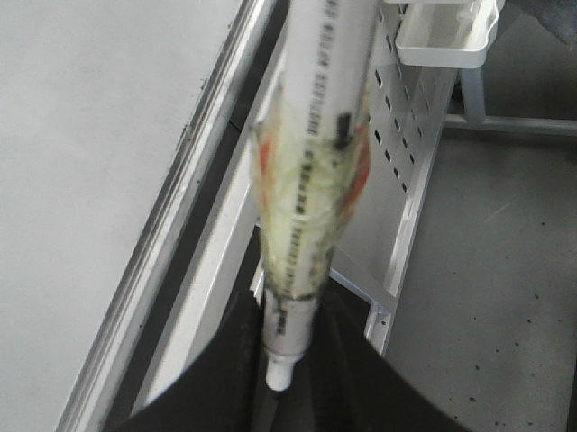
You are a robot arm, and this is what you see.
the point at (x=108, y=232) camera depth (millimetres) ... 175
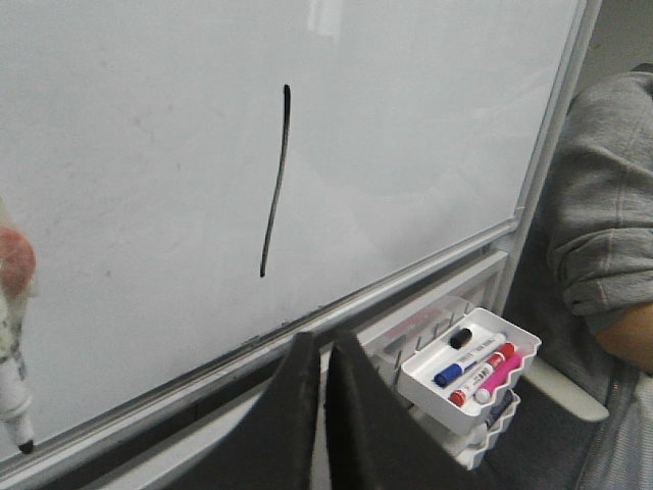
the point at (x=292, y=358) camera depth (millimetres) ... 96
